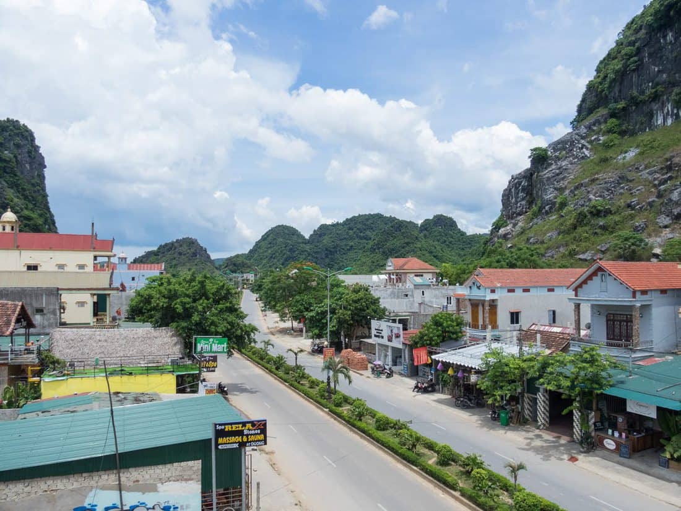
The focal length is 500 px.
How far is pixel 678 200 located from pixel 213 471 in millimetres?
65001

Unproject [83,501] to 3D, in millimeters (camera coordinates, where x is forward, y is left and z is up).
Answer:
(12125, 6186, -5910)

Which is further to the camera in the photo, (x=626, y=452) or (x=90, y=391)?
(x=90, y=391)

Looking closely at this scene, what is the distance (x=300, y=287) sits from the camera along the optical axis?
61469 millimetres

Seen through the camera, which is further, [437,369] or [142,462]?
[437,369]

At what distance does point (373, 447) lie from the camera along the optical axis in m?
21.1

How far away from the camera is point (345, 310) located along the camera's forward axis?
44062 mm

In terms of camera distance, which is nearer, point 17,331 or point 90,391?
point 90,391

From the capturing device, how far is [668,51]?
77312 millimetres

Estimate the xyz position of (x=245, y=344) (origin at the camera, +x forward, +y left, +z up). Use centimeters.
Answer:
(3147, 593, -553)

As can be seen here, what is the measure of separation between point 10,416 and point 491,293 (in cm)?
2579

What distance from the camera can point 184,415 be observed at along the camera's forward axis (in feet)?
48.4

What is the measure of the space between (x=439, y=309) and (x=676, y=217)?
3518cm

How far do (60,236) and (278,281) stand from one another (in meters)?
24.0

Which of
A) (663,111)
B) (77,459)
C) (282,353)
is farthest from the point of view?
(663,111)

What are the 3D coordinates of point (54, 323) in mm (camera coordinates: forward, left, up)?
(32125, 18243, -4299)

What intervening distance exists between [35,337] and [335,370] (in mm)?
18694

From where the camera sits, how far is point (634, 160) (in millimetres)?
73500

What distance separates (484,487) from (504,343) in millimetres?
14734

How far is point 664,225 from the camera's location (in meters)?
59.4

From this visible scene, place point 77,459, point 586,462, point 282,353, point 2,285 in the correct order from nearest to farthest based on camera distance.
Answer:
1. point 77,459
2. point 586,462
3. point 2,285
4. point 282,353

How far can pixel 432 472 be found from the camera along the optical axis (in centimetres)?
1733

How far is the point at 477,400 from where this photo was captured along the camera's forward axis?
27484mm
